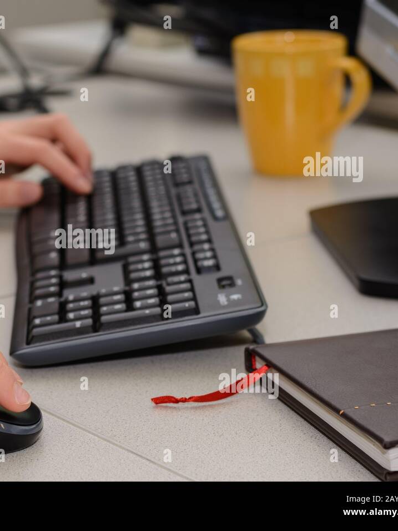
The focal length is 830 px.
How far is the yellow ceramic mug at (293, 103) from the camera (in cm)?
91.1
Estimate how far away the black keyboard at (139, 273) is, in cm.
61.5
